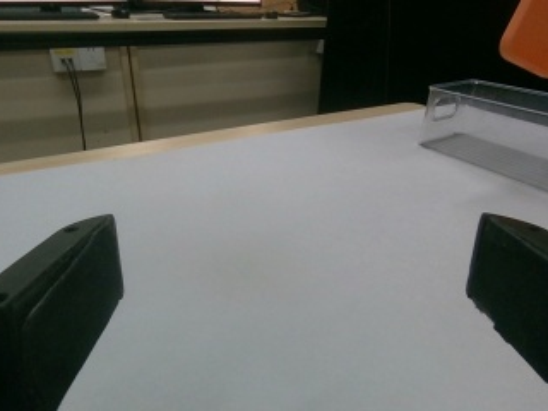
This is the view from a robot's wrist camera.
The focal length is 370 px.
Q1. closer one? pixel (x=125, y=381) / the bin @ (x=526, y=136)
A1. pixel (x=125, y=381)

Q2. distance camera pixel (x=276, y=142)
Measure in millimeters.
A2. 459 millimeters

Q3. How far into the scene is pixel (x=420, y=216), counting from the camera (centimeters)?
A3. 31.8 centimeters

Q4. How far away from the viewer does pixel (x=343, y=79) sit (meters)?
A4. 1.482 meters

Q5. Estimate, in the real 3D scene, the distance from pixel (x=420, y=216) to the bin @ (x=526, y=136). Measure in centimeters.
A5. 15.5 centimeters

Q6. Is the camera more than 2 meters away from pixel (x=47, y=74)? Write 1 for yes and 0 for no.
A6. 0

